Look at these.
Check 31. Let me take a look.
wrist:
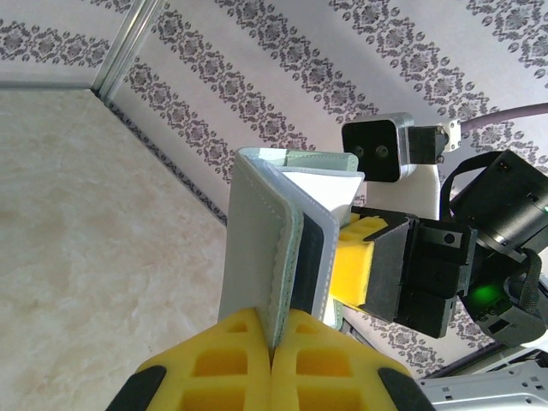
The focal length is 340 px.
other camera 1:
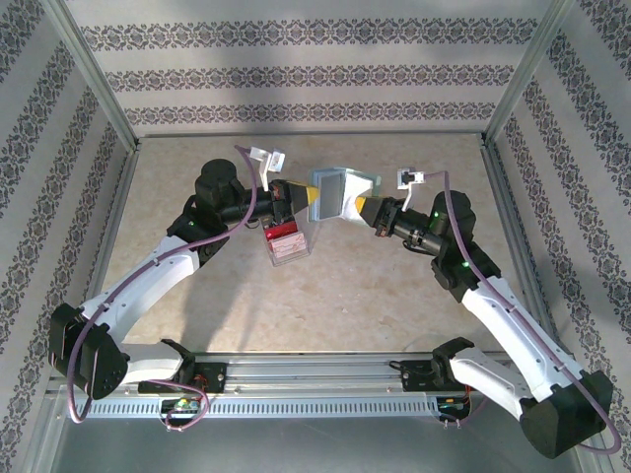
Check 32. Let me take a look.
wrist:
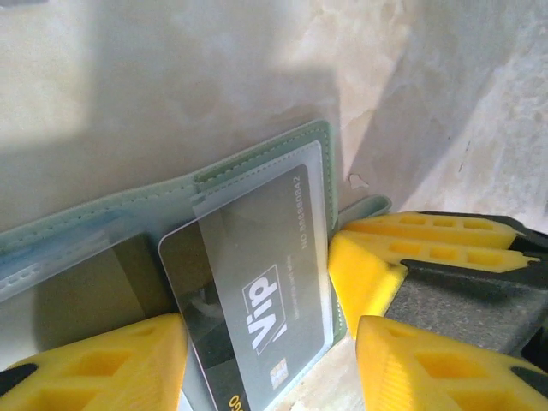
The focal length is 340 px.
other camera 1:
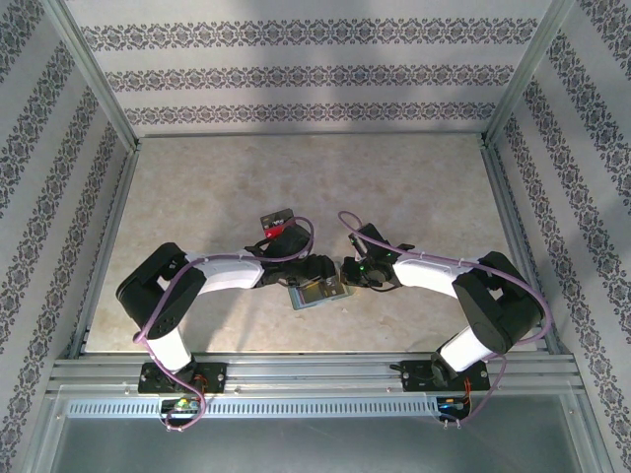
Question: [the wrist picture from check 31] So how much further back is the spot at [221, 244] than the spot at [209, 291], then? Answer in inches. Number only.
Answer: 4.2

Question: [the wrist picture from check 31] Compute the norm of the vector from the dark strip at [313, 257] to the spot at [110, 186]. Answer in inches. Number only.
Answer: 22.3

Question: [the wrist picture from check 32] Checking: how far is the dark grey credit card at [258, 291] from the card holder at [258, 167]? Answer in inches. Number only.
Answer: 1.6

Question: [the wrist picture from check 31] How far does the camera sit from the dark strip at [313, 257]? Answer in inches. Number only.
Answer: 3.4

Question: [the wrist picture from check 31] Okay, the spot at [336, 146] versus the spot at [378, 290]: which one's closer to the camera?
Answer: spot at [378, 290]

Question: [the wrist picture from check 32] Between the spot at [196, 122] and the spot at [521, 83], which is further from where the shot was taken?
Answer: spot at [521, 83]

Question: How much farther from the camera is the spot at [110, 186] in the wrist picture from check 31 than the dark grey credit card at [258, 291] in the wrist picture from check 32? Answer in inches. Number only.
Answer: 18.3

